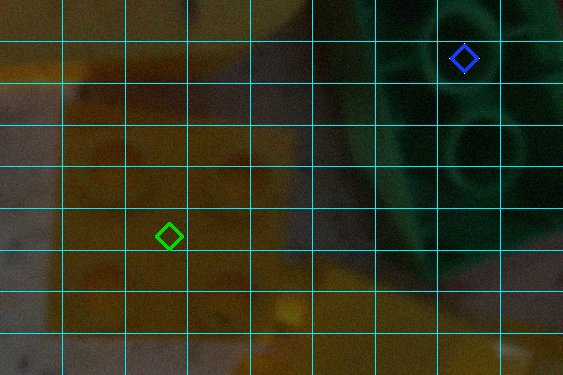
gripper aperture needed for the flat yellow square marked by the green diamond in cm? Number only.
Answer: 3.1
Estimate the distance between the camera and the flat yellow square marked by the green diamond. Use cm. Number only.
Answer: 8.6
